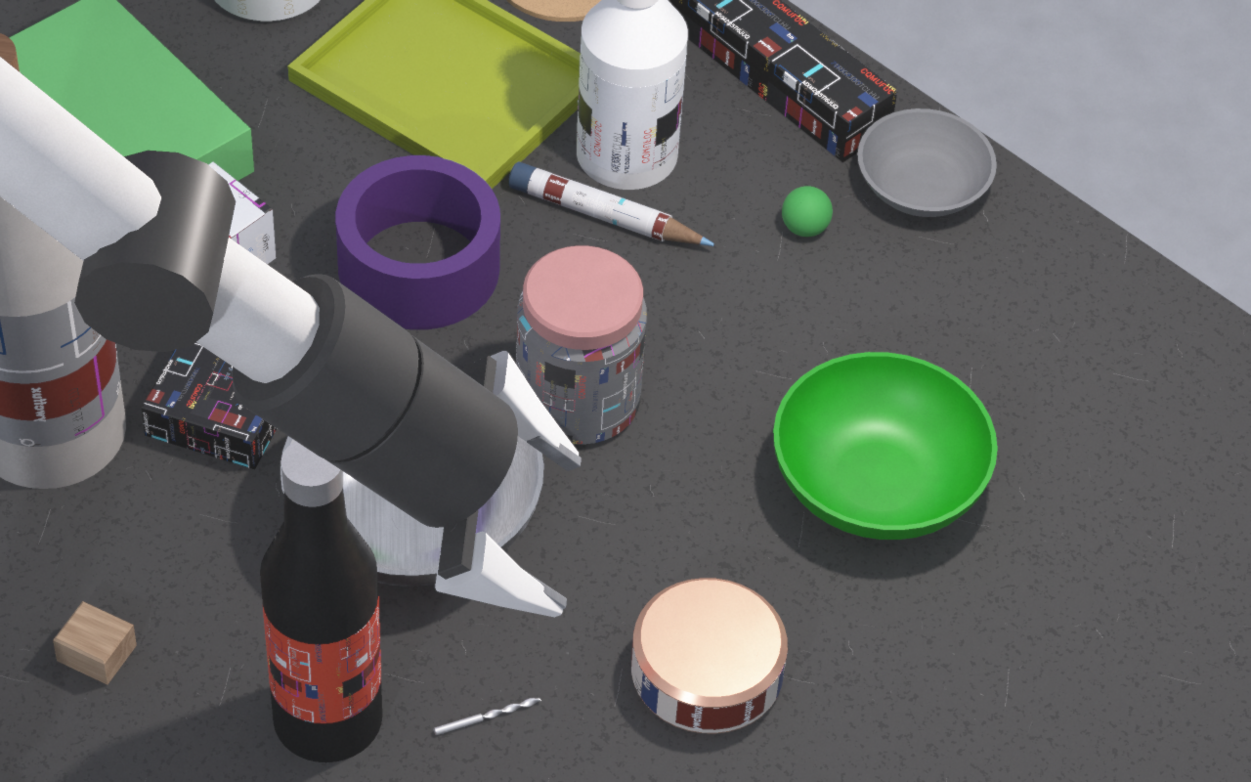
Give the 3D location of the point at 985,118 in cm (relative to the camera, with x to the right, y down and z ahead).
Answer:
(38.0, -28.7, 323.5)

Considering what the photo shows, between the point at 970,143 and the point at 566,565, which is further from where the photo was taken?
the point at 970,143

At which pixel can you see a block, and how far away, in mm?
[95,642], 1676 mm

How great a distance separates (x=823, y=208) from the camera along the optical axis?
1892 millimetres

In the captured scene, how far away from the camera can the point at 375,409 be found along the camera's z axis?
48.36 inches

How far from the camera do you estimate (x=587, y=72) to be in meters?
1.87

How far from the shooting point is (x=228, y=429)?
5.790 ft

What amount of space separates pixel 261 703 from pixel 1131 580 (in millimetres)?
500

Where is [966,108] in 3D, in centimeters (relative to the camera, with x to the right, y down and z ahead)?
(36.0, -29.8, 324.3)

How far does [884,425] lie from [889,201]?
16.3cm

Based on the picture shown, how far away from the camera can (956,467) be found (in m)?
1.79

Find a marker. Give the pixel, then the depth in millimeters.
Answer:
(601,205), 1902 millimeters

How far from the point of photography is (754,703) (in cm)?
166.8

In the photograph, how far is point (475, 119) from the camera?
195.9 cm

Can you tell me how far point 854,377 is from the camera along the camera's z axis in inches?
71.29

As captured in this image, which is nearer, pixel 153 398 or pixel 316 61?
pixel 153 398

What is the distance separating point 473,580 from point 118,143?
2.310ft

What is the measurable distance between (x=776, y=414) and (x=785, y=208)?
17.8cm

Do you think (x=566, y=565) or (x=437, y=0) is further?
(x=437, y=0)
